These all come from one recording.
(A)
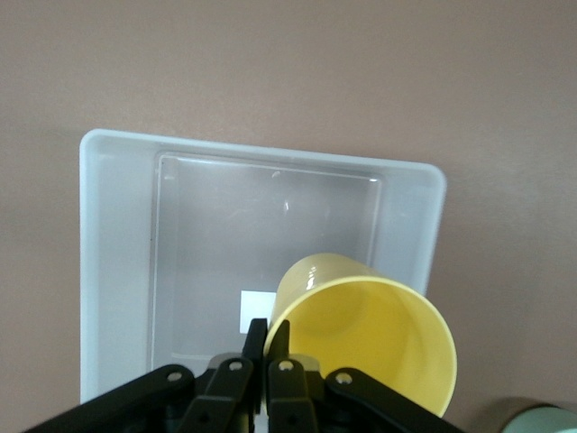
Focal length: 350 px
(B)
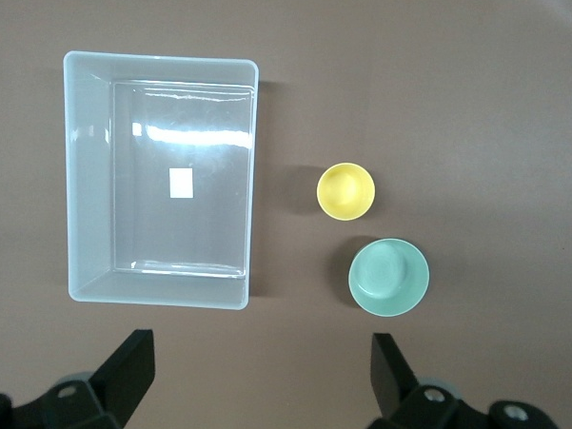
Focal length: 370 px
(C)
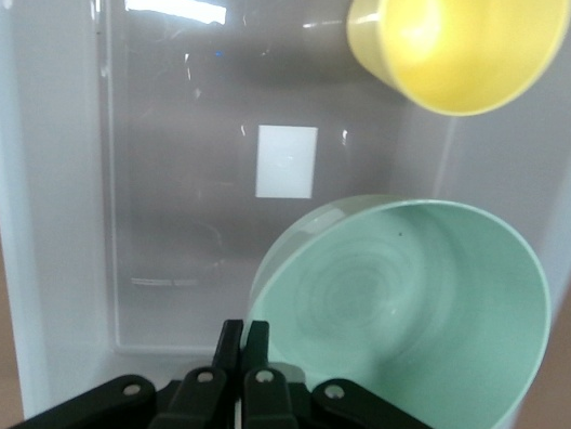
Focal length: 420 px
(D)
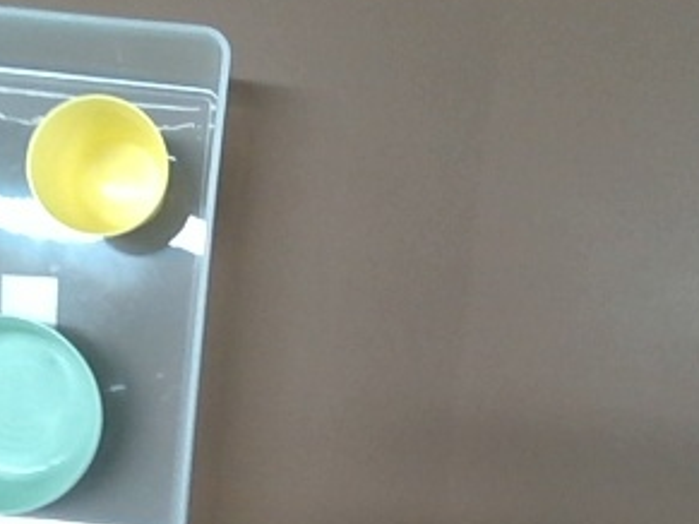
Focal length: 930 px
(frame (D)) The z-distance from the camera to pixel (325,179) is 60 cm.
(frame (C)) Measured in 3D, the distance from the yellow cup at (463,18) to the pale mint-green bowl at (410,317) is 16 cm.
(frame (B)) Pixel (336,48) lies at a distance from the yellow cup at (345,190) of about 21 cm.
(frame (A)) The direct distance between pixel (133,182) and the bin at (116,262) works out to 7 cm.
